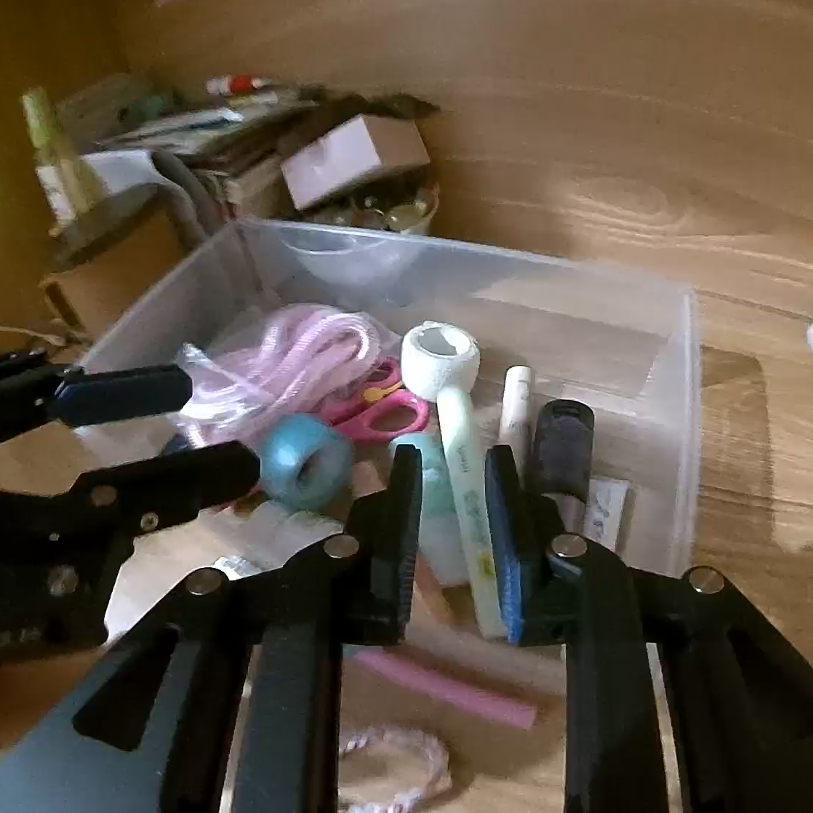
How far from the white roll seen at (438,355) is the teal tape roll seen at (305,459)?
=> 3.2 in
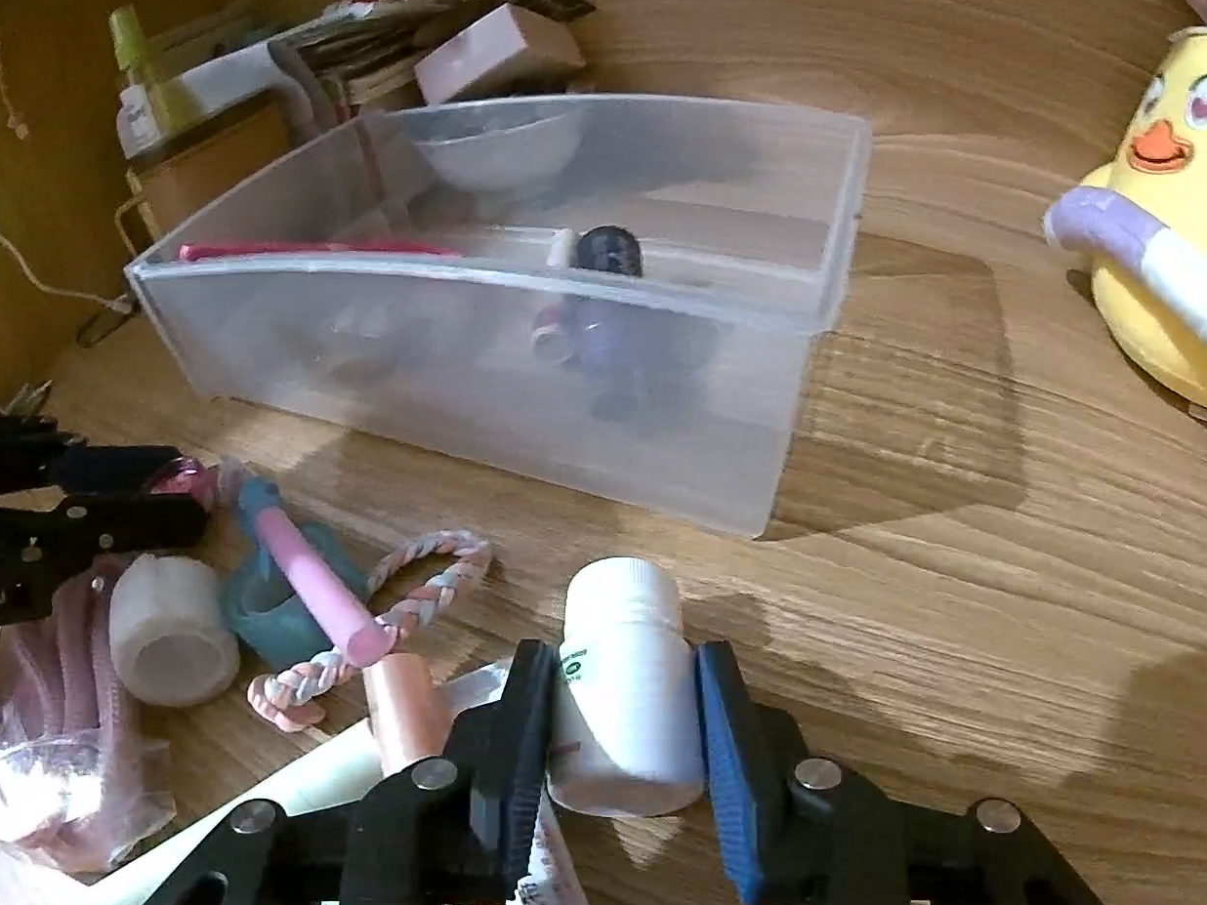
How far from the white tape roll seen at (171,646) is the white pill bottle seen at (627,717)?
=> 4.6 in
